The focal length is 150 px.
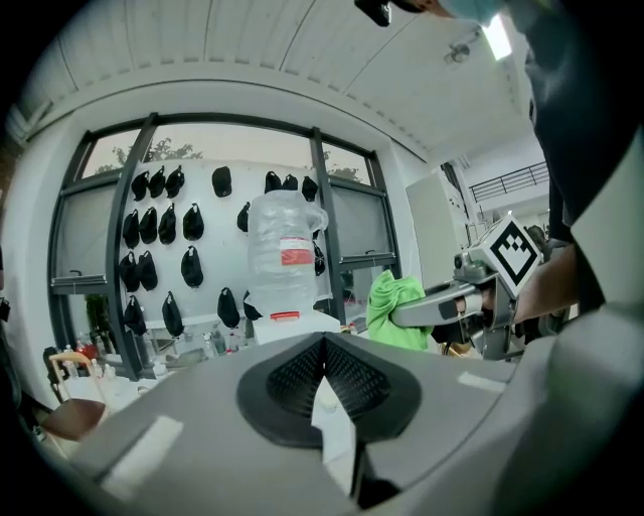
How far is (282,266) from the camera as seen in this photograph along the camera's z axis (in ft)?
1.640

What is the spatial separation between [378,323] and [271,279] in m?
0.408

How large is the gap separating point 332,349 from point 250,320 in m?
1.120

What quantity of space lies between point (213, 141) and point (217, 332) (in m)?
1.569

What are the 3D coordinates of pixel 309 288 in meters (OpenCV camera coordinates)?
(-0.045, 0.115, 0.543)

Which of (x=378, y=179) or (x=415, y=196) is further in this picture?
(x=378, y=179)

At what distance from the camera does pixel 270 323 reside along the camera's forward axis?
0.521 metres

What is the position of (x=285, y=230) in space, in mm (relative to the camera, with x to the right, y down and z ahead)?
(-128, -95, 520)

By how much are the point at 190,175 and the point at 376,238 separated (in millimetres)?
1831

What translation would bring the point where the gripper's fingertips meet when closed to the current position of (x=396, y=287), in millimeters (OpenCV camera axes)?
(80, -18, 55)

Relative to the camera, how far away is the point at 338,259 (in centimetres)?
128.4

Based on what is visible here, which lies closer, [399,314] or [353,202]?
[399,314]

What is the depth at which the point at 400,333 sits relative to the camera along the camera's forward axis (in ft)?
0.494

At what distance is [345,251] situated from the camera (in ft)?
4.503

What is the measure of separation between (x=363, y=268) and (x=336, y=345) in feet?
4.642

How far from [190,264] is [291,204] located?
2.679ft

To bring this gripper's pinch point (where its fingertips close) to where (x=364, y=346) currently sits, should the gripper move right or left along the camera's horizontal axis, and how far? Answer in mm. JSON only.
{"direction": "right", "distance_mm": 18}

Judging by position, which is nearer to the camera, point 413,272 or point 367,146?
point 413,272

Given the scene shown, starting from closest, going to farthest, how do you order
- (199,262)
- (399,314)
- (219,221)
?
(399,314), (199,262), (219,221)

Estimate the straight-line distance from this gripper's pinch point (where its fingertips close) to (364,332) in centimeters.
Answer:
144.4

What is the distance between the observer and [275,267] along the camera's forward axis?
49.5cm

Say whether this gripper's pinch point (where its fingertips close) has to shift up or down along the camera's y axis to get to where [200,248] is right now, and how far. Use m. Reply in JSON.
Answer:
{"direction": "up", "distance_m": 0.115}

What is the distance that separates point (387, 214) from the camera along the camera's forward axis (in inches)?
67.91

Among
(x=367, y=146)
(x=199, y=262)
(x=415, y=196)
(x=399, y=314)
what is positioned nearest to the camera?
(x=399, y=314)

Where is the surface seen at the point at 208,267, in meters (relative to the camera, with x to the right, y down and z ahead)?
(-0.771, 0.070, 0.896)

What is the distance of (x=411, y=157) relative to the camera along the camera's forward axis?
187.2 centimetres

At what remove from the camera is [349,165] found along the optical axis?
1.689 metres
